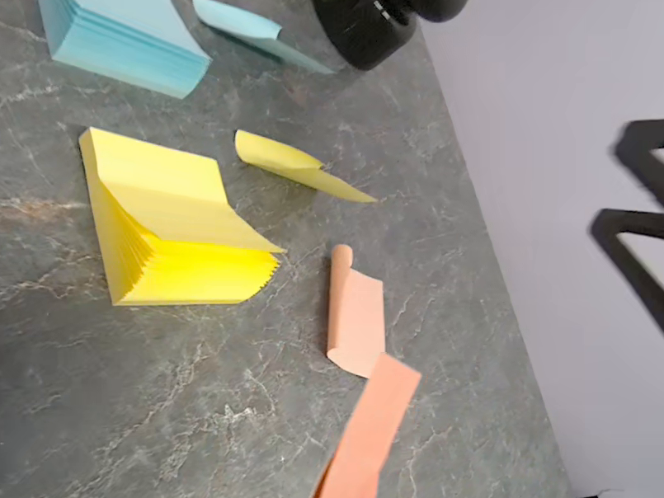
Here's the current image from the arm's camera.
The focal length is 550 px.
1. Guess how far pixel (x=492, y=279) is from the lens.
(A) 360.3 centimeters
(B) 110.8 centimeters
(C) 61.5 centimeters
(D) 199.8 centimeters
(C)
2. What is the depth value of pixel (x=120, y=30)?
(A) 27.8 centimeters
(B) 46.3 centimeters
(A)
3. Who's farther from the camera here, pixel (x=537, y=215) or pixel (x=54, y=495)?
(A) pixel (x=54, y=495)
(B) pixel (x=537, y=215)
(B)
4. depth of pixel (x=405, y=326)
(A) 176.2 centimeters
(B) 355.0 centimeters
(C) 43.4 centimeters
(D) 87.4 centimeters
(C)
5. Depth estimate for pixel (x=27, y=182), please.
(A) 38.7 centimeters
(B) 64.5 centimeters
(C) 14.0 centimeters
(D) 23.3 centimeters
(D)
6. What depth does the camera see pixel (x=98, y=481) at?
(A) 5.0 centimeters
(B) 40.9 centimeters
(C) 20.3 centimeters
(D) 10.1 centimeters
(C)
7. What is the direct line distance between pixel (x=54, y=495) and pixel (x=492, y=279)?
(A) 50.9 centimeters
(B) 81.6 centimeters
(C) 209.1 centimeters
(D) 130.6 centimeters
(A)
